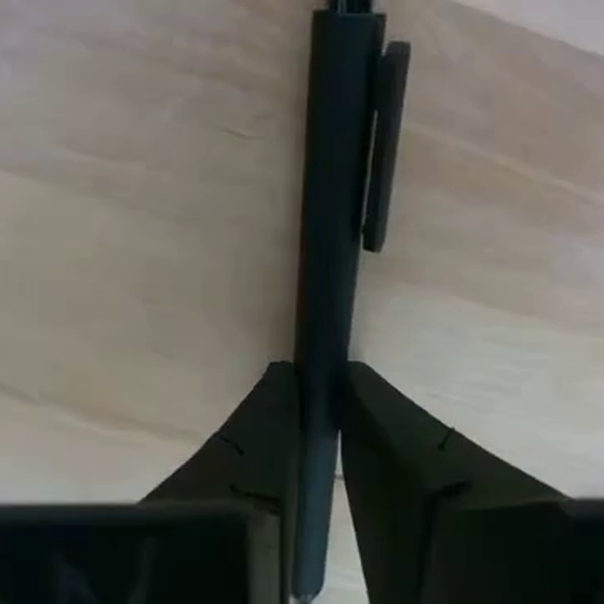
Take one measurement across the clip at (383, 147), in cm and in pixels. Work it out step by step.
True span ≈ 3.1 cm
Endpoints: (370, 250), (397, 40)
Span in pixels = √((397 - 370)² + (250 - 40)²) = 212 px
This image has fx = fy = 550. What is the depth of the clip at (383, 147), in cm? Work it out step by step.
Depth = focal length · true span / span in pixels = 550 · 3.1 / 212 = 8.0 cm
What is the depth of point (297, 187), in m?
0.087
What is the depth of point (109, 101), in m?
0.079
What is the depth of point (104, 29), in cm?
7.4
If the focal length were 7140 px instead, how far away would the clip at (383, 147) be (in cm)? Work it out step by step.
Depth = focal length · true span / span in pixels = 7140 · 3.1 / 212 = 104.4 cm
